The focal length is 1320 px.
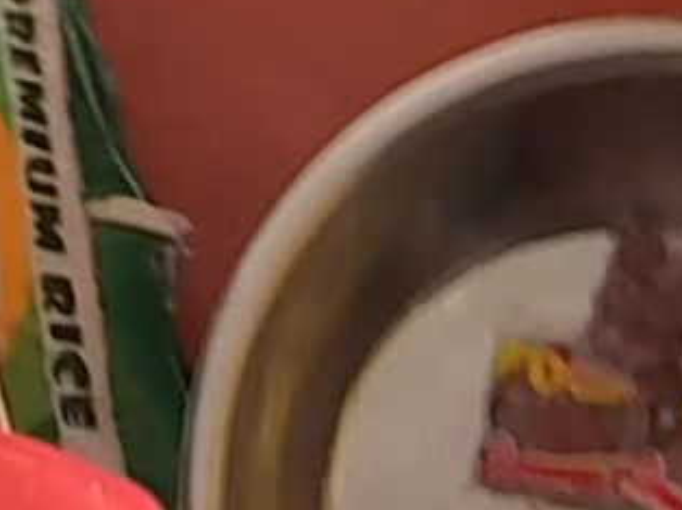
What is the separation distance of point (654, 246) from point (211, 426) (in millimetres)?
405

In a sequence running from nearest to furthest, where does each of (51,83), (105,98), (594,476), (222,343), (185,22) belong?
(222,343) → (594,476) → (51,83) → (105,98) → (185,22)

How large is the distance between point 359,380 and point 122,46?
1.53m

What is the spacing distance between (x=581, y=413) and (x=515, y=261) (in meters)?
0.14

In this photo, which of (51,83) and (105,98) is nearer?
(51,83)

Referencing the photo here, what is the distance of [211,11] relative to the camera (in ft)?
7.57

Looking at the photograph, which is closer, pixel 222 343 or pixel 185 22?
pixel 222 343

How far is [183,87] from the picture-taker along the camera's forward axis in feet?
7.79

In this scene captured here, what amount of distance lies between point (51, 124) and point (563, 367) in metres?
0.47

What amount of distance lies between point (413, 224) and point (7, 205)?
1.104 ft

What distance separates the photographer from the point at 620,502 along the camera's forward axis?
3.094ft

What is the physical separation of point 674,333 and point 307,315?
31.5cm

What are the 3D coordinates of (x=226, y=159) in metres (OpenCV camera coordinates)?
(-0.205, -0.171, 2.375)

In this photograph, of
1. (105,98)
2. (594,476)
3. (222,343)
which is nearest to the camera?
(222,343)

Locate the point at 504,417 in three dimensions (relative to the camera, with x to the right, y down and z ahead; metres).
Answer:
(0.122, 0.121, 0.977)

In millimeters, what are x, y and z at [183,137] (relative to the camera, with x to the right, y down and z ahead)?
(-285, -212, 2396)

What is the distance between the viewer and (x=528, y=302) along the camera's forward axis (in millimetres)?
1019

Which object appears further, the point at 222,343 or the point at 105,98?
the point at 105,98

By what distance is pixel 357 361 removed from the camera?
97.7 cm

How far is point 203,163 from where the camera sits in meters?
2.40

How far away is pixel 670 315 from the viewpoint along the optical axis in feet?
3.29

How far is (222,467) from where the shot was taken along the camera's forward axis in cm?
80.9

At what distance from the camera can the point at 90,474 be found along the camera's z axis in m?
0.55
